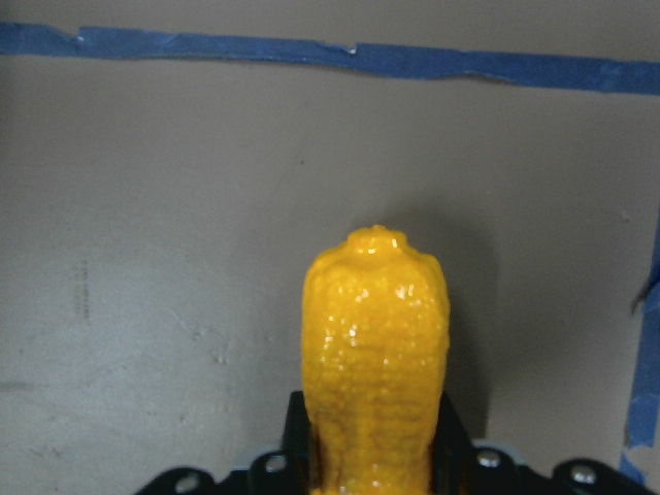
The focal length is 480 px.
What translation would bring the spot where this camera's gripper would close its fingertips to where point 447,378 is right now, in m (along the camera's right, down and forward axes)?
(0.026, -0.015, 0.001)

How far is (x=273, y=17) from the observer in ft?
0.490

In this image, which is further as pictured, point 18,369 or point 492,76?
point 18,369

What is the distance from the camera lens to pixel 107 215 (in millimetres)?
160

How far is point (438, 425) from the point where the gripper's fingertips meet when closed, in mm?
33

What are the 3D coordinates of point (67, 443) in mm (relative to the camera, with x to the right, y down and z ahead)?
(-97, 72, 171)

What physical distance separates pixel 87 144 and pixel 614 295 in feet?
0.589

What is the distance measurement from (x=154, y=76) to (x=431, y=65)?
0.089m

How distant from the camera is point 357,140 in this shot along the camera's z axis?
153 millimetres

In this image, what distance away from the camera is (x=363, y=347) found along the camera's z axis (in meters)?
0.126

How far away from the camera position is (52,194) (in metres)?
0.160

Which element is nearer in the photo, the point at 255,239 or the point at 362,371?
the point at 362,371

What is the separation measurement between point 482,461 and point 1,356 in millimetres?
164

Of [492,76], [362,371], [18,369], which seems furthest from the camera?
[18,369]

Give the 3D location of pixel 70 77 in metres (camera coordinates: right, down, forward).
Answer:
(-0.087, -0.054, 0.155)

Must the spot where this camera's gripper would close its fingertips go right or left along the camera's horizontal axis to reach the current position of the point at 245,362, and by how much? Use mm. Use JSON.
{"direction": "left", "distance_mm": 42}

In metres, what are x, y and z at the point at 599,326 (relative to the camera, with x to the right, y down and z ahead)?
(0.086, 0.027, 0.156)

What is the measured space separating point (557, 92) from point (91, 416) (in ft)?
0.627

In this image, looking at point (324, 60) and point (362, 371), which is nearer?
point (362, 371)

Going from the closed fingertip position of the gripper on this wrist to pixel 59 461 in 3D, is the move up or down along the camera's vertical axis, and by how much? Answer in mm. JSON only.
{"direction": "down", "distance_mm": 19}

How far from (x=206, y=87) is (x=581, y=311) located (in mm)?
142

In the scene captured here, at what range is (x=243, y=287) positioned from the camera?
0.161 metres

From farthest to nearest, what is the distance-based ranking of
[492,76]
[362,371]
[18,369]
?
1. [18,369]
2. [492,76]
3. [362,371]

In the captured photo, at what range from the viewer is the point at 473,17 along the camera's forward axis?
0.146 metres

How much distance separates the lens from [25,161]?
0.159m

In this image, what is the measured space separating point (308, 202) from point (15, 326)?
11.2 cm

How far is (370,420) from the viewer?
4.97 inches
